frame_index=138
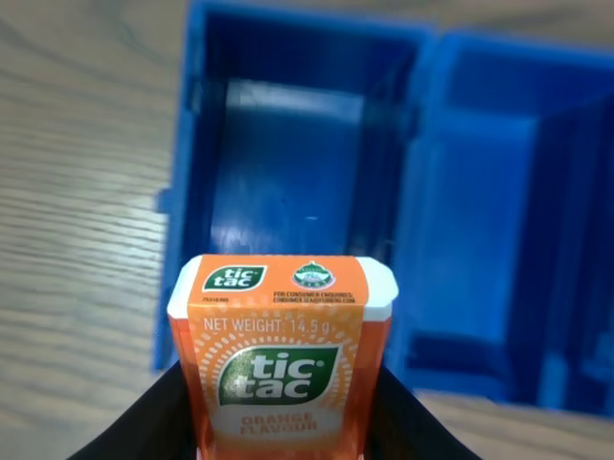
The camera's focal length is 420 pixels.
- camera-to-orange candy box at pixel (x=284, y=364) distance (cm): 7.1
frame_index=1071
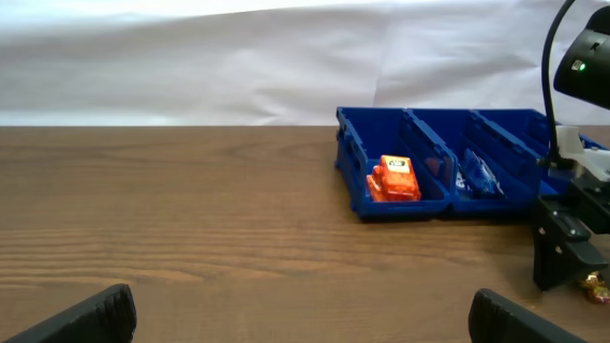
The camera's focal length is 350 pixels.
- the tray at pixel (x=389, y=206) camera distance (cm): 38.1
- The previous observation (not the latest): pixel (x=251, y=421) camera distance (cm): 7.7
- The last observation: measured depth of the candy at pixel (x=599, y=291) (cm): 32.0
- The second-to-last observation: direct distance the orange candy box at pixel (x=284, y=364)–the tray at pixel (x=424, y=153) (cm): 11.8
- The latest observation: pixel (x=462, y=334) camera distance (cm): 28.0
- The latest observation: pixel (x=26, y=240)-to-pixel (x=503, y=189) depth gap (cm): 8.2
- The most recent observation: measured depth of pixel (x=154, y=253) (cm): 34.0
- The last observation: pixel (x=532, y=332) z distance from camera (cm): 7.0
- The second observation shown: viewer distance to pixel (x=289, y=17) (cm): 52.8
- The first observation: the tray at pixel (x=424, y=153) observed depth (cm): 16.5
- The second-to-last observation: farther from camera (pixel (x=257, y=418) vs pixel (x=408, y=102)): pixel (x=408, y=102)
